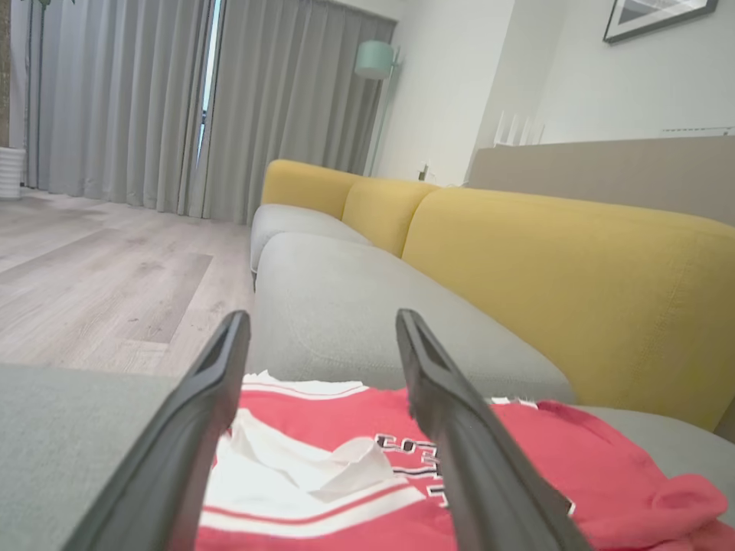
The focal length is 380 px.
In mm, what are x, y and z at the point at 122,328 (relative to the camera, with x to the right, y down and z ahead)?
(-777, 168, 1092)

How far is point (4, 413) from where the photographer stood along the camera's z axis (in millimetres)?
240

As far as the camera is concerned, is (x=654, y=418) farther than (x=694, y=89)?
No

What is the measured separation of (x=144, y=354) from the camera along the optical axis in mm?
990

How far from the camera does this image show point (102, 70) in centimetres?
281.6

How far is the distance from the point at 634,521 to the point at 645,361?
0.534 metres

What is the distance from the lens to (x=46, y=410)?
257 mm

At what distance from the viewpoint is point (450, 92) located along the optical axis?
2.218 metres

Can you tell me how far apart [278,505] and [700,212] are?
1.128 m

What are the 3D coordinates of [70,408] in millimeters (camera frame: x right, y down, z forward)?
(-240, 108, 267)

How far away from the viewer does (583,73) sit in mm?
1686

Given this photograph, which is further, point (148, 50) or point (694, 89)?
point (148, 50)

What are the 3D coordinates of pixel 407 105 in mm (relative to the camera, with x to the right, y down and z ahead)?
(282, -1240, 2822)

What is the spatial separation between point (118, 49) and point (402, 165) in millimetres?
2494

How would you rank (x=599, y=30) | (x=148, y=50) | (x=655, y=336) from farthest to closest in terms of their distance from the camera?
(x=148, y=50)
(x=599, y=30)
(x=655, y=336)

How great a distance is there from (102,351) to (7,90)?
8.207 ft

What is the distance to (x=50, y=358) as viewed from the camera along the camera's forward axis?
847 mm

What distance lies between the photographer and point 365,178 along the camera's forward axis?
8.566 ft

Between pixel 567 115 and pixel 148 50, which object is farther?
pixel 148 50

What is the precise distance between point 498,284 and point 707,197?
0.487 m

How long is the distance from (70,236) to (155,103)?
1.709 meters

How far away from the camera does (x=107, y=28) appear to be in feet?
9.058

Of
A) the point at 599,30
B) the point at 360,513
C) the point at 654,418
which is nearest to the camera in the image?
the point at 360,513
